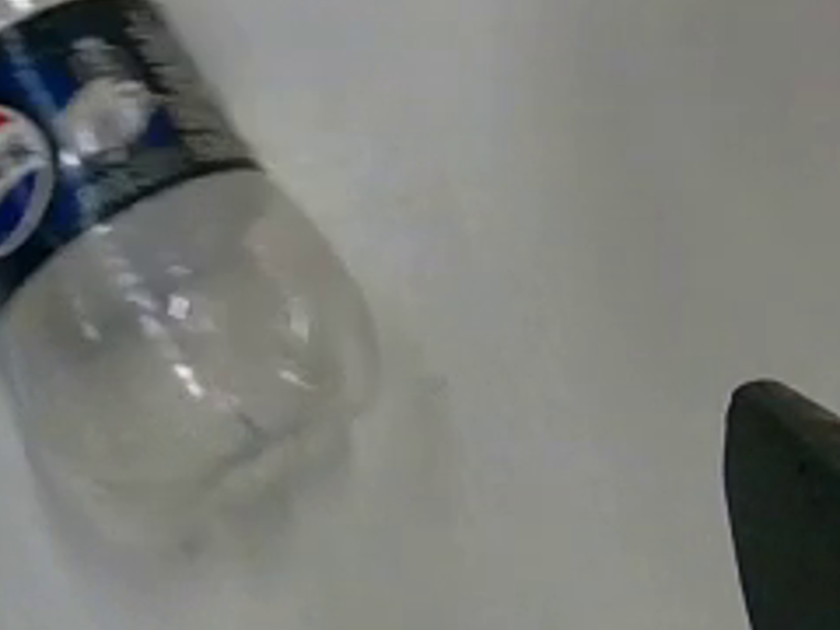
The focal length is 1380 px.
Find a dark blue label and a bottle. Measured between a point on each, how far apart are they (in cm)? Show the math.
Dark blue label: at (78, 113), depth ≈ 23.5 cm
Bottle: at (187, 330), depth ≈ 23.2 cm
Offset across the image ≈ 4.1 cm
Depth offset = 23.5 − 23.2 = 0.3 cm
Distance = √(offset across the image² + depth offset²) = √(4.1² + 0.3²) = 4.1 cm
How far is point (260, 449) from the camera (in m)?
0.244
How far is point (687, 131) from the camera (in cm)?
31.0
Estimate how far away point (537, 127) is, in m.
0.305
